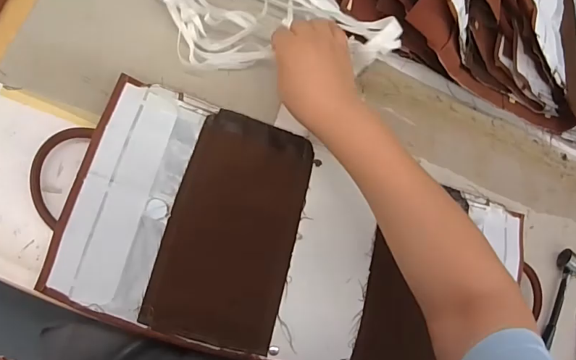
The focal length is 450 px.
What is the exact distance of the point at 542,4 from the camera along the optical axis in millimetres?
551

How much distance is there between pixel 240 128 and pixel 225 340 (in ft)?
0.71

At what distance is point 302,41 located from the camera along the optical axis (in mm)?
414

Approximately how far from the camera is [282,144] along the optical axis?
1.540ft

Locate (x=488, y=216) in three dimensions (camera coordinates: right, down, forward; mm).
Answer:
(254, 55, 528)

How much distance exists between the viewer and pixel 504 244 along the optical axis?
1.715ft

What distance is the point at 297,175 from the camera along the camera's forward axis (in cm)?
46.7

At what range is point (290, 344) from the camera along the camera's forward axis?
415 millimetres

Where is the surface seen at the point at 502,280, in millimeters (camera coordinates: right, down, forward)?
(170, 86, 321)

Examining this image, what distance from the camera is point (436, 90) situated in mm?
573

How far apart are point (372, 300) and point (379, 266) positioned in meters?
0.04

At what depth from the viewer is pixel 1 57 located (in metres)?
0.40

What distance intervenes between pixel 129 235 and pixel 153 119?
0.387ft

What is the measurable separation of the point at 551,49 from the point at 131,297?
0.60m

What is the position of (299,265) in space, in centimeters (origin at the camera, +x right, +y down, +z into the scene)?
(1.2, 8.6, 44.2)

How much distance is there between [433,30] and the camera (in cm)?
49.8

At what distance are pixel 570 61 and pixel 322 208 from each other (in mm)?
452
